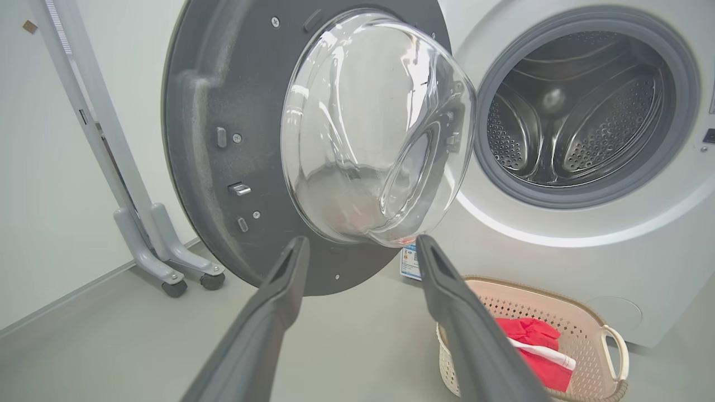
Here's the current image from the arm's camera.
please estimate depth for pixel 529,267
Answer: 58.1 centimetres.
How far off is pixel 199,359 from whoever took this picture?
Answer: 50.9 centimetres.
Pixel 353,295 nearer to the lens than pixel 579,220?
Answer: No.
